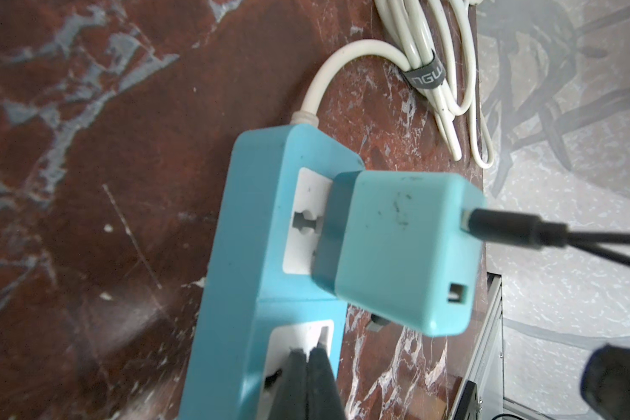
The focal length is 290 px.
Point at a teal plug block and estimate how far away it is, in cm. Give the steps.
Position in the image: (399, 258)
Edge pixels: (321, 235), (479, 261)
Size in the image = √((479 − 321)² + (261 − 235)²) = 160 px
True size ≈ 4.8 cm
Depth = focal length × true size ÷ size in the image = 290 × 4.8 ÷ 160 = 8.7 cm
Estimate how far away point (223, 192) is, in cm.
11.0
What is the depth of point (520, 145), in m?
0.446
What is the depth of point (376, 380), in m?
0.205
